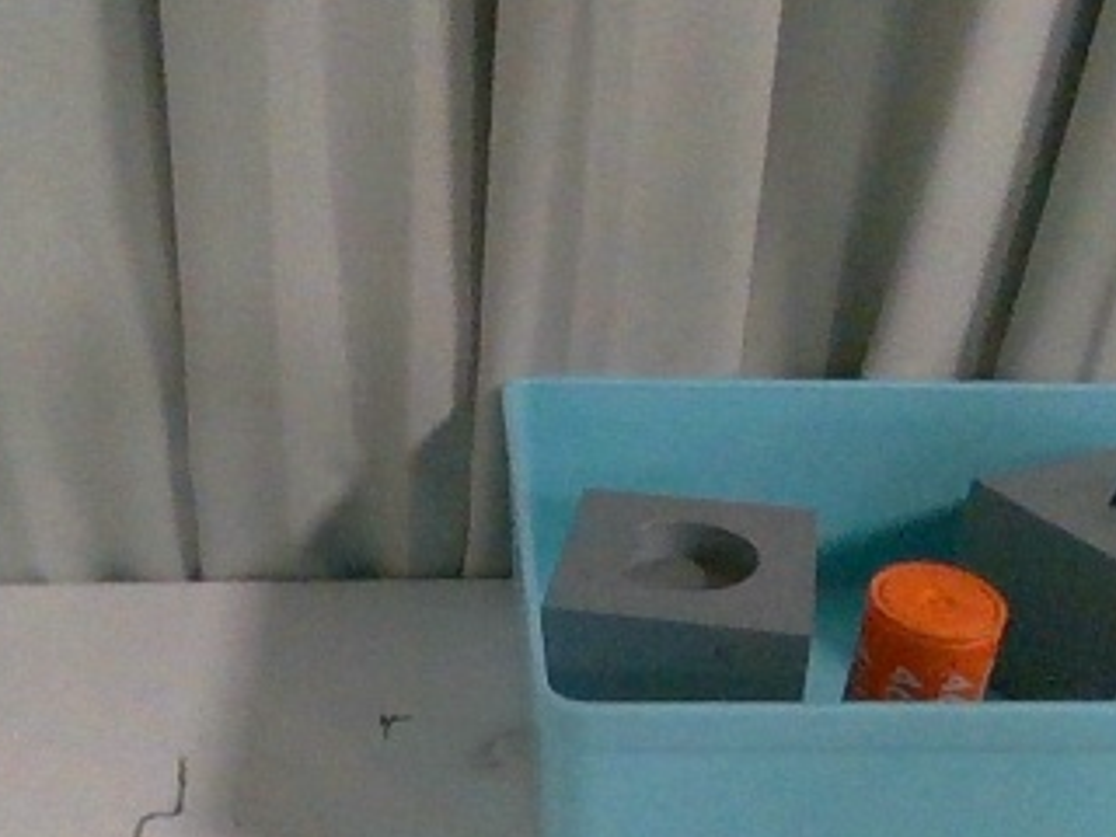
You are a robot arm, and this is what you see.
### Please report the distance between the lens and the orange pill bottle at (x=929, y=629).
Somewhere near 45.7 cm.

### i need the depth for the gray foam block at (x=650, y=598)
That's 45.6 cm.

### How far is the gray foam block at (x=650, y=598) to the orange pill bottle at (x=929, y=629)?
I'd say 9.3 cm.

